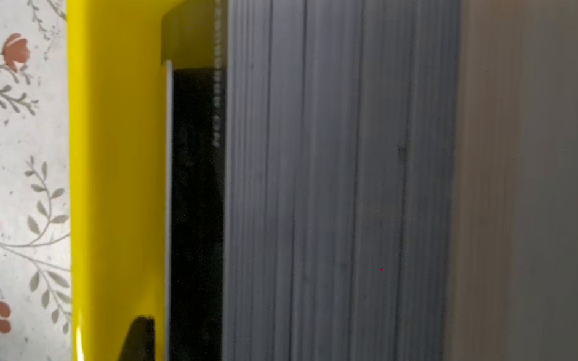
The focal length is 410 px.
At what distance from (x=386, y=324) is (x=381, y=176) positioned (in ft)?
0.077

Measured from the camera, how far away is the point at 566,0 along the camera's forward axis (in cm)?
7.2

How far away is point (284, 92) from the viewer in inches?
2.95

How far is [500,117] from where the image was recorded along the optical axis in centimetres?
7.5

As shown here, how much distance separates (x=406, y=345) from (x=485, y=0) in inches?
2.10

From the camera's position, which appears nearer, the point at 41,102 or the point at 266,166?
the point at 266,166

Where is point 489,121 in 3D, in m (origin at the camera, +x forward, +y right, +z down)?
(0.075, 0.029, -0.009)

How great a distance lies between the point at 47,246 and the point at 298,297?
10.0 cm

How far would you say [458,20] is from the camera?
72 mm

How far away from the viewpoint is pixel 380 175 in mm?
77

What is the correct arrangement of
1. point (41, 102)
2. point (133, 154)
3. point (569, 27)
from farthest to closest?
point (41, 102) → point (133, 154) → point (569, 27)

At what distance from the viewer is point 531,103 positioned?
0.245 ft

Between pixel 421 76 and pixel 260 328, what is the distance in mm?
50

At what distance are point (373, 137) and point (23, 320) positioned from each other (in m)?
0.139

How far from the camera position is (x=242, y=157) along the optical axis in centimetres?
7.8

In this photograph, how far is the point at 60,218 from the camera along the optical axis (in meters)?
0.133

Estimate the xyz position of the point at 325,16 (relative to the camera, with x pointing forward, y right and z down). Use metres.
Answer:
(0.073, 0.006, -0.026)

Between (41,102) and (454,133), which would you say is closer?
(454,133)

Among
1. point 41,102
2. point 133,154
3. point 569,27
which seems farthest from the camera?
point 41,102

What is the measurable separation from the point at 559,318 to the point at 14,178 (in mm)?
145

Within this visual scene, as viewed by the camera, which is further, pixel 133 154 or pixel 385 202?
pixel 133 154

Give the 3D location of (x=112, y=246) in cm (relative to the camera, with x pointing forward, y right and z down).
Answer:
(9.7, -4.3, 1.5)

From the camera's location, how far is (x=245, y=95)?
0.075m
